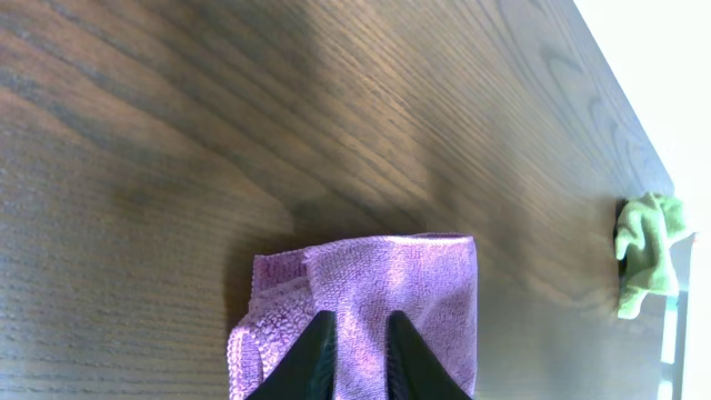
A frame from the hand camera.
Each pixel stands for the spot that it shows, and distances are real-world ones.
Can you estimate how far point x=420, y=186 is from point x=342, y=38? A rough figure will do.
=> Somewhere around 0.11 m.
At what distance from the camera does point x=361, y=145 appear? A rough figure will do.
=> Its depth is about 0.22 m.
What distance separates point x=342, y=38 from the camera? A rough figure will do.
=> Approximately 0.21 m.
From the camera's viewpoint, is point x=318, y=33 closer in than point x=420, y=186? Return a boolean.
=> True
